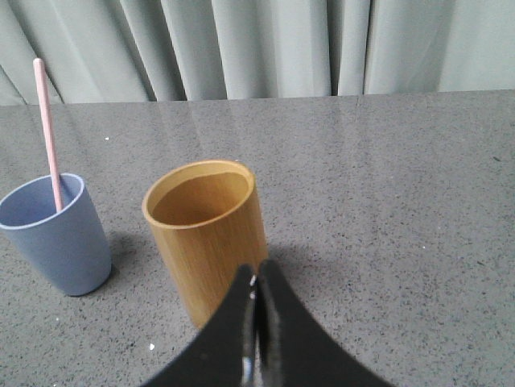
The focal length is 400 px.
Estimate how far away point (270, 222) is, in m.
0.44
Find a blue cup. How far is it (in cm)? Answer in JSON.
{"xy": [63, 243], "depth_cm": 34.3}
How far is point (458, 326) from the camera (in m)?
0.31
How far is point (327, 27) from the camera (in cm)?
62.1
